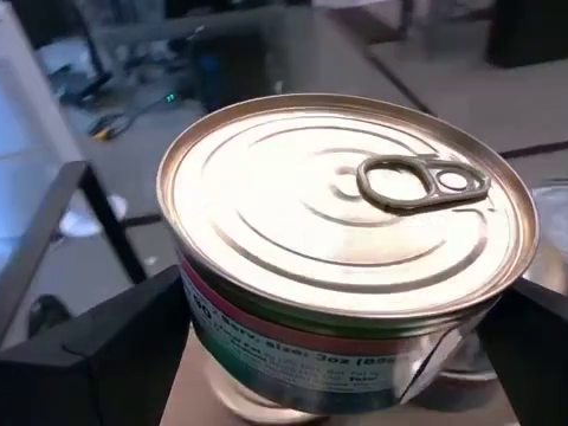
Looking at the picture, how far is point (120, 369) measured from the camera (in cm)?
6.8

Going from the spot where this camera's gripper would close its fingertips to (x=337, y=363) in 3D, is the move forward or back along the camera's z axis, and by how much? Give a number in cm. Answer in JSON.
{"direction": "back", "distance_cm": 3.6}

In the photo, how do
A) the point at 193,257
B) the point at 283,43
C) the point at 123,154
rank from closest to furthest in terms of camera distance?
the point at 193,257
the point at 123,154
the point at 283,43

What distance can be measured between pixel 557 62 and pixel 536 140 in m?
1.23

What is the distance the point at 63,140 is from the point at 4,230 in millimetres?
625

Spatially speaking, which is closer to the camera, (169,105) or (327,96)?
(327,96)

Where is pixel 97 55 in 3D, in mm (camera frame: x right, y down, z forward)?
(-1385, -1177, 2898)

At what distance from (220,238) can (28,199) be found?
236.2cm

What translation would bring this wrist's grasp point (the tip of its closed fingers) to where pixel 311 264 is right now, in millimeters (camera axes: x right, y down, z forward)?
(-9, -10, -34)

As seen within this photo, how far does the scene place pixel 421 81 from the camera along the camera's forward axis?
2726 millimetres

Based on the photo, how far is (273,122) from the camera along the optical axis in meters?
0.11

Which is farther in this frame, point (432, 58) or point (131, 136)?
point (432, 58)

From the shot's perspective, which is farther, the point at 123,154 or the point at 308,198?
the point at 123,154

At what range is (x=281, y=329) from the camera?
7.0 centimetres

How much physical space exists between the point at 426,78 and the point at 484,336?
9.888ft

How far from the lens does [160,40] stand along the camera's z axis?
2.60 m

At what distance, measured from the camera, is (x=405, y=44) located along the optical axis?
132.02 inches

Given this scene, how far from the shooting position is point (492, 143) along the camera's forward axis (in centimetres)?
202.9

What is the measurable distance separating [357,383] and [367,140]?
62 mm

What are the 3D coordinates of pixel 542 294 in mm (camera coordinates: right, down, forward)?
(56, 18, 80)

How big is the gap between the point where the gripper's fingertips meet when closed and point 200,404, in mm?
142

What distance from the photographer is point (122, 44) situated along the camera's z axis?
2630mm

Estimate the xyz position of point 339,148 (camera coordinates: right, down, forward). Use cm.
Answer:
(1.5, -1.7, 10.2)

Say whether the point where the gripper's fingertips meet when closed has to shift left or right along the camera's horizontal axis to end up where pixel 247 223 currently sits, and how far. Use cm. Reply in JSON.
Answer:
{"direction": "left", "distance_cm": 2.2}

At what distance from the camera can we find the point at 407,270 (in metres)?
0.07

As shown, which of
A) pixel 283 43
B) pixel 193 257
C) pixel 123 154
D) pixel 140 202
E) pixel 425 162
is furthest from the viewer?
pixel 283 43

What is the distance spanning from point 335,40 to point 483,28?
128.5 centimetres
